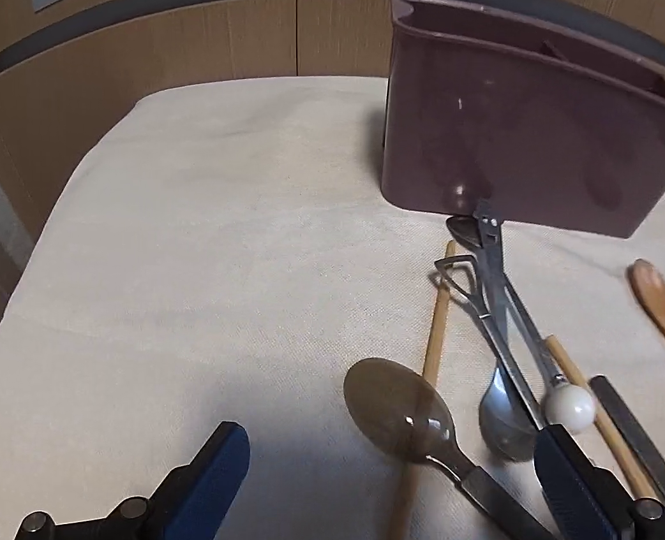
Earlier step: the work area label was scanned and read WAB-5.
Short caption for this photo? Utensils scattered on a pale cloth
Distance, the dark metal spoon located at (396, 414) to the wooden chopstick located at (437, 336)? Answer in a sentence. The actual distance between the dark metal spoon located at (396, 414) and the wooden chopstick located at (437, 336) is close to 41 mm.
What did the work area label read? WAB-5
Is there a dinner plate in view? No, none is visible.
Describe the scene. Spoons, wooden sticks and other utensils lie in a loose pile on a pale cloth. A dark purple container stands behind them, with wood paneling in the background. The tips of a gripper show at the bottom edge.
